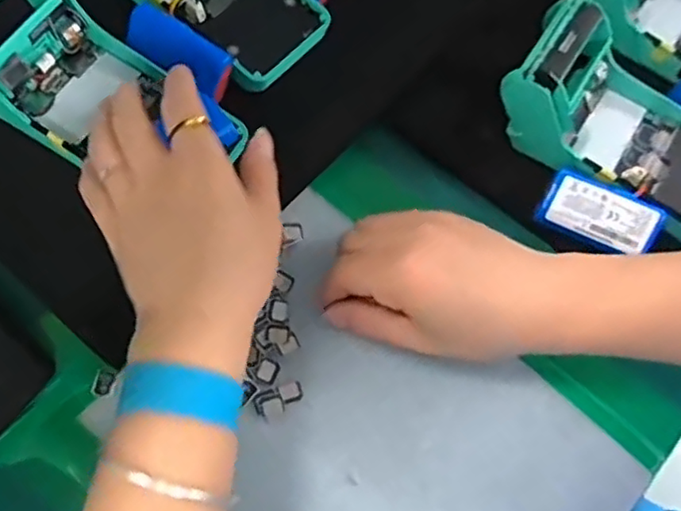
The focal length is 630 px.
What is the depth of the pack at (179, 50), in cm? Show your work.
Edge pixels: (129, 17), (228, 80)
Physical size ≈ 7.1 cm
Apparent size = sqrt((228 - 129)^2 + (80 - 17)^2) = 117 px
Distance = focal length * physical size / apparent size = 630 * 7.1 / 117 = 38.2 cm
